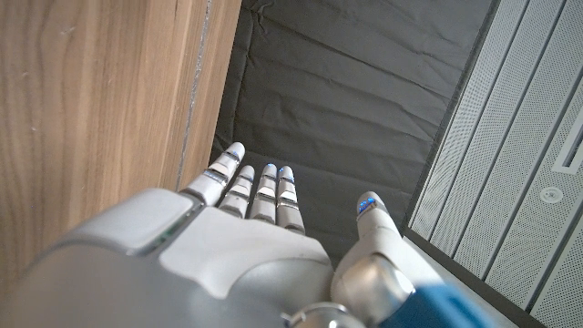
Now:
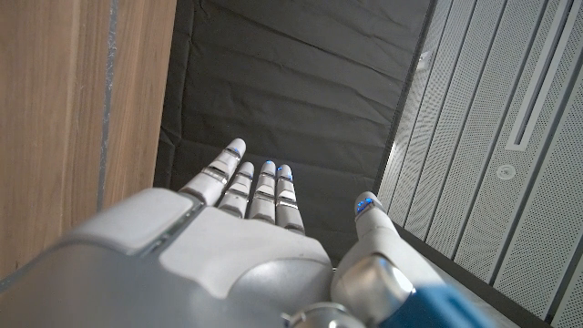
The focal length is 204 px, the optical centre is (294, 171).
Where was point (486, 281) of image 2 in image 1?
[522, 307]
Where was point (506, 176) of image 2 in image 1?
[551, 199]
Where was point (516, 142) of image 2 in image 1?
[564, 164]
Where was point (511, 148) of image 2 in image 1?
[559, 170]
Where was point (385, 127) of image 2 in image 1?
[427, 143]
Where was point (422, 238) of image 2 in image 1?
[449, 254]
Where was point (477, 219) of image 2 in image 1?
[515, 241]
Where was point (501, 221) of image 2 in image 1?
[543, 247]
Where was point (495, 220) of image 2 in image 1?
[535, 245]
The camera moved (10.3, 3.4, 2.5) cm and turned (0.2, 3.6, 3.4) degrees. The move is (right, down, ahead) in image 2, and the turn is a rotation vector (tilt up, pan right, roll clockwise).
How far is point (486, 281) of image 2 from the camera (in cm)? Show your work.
Same point in image 1: (522, 307)
Lens distortion: small, but non-square pixels can throw off triangulation
Estimated depth: about 100.7 cm
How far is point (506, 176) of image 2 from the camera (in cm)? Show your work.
Same point in image 1: (551, 199)
Lens distortion: small
Without the rotation = (551, 199) rotated by (-0.2, -3.6, -3.4) degrees = (521, 184)
Shift in x = 521 - 506 = 15 px
Pixels from centre = 521 - 294 = 227 px
Depth = (focal length * move right - pixels from centre * move ahead) / shift = (204 * 10.3 - 227 * 2.5) / 15 = (2101.2 - 567.5) / 15 = 1533.7 / 15 = 102.2 cm
